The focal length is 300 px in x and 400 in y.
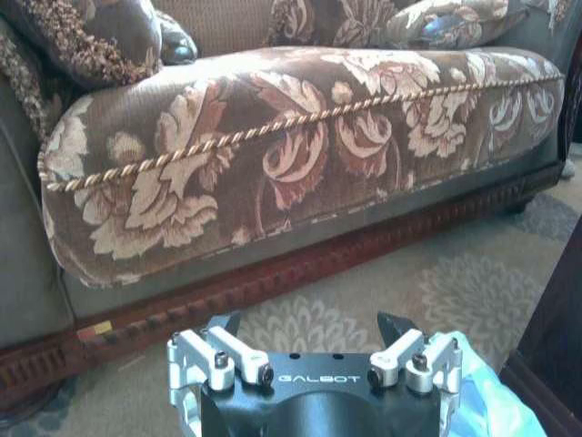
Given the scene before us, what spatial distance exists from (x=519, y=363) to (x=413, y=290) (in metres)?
0.289

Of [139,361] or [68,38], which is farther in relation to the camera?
[139,361]

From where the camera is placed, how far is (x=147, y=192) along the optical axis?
0.453 metres

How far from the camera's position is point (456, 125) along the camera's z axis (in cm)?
69.6

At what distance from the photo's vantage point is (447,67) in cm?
70.0

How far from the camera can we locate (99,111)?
457 mm

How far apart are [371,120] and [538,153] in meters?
0.862

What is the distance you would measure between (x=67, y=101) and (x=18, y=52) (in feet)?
0.279

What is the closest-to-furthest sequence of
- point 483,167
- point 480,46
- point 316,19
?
point 483,167, point 480,46, point 316,19

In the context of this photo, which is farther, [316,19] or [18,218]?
[316,19]

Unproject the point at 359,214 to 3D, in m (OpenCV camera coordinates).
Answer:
(0.169, -0.015, 0.781)

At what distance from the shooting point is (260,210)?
1.768 ft

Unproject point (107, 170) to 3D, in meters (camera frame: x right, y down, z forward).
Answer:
(-0.273, -0.056, 0.428)

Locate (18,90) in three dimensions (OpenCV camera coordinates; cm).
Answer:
(-41.2, -14.6, 43.8)

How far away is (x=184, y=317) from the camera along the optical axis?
0.647 meters

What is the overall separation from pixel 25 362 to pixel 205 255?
36.0 centimetres

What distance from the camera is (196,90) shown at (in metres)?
0.497

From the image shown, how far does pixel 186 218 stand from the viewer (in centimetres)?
48.6

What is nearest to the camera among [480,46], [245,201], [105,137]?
[105,137]

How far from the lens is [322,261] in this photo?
76.5 cm

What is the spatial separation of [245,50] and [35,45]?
2.680ft

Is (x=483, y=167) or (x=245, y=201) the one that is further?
(x=483, y=167)

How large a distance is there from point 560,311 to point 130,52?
889 millimetres
